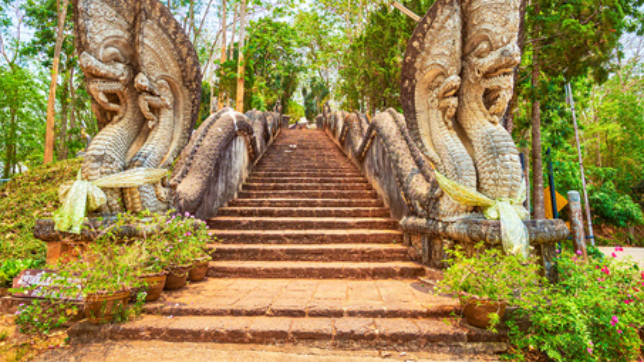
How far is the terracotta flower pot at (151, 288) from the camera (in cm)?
279.9
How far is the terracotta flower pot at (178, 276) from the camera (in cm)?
307.6
